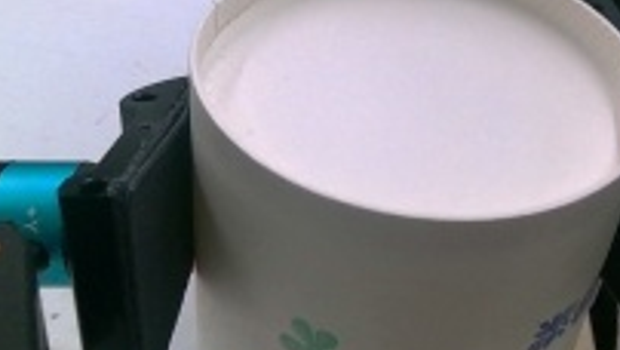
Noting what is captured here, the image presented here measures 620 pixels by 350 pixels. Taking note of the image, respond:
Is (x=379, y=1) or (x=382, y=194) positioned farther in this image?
(x=379, y=1)

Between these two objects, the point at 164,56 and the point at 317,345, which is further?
the point at 164,56

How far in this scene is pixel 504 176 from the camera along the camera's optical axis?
0.076 meters

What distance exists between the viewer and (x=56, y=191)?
0.076 metres

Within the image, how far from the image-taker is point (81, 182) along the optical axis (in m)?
0.077

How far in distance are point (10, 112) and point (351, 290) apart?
1.092 feet

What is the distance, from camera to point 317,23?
96mm

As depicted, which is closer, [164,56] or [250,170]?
[250,170]

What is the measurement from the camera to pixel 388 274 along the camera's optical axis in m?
0.074

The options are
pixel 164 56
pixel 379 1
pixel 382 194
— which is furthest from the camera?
pixel 164 56

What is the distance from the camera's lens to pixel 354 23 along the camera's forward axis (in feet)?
0.314

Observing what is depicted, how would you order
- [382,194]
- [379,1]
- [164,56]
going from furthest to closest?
[164,56] > [379,1] > [382,194]

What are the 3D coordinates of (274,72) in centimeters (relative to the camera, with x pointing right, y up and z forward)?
(-0.5, 1.4, 8.8)

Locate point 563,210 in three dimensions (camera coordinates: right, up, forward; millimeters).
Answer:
(27, -4, 71)

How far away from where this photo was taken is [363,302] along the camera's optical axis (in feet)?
0.253

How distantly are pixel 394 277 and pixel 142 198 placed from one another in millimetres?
30

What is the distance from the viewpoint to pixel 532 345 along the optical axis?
0.279 feet

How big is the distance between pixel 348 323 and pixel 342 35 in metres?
0.040

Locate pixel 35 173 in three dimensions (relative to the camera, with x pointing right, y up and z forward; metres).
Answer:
(-0.035, 0.000, 0.086)

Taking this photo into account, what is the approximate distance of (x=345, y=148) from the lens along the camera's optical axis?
0.259ft

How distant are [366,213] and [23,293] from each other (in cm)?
3.4

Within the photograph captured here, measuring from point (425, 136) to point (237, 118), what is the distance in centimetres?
2.3

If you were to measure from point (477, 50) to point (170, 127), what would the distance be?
1.71 inches
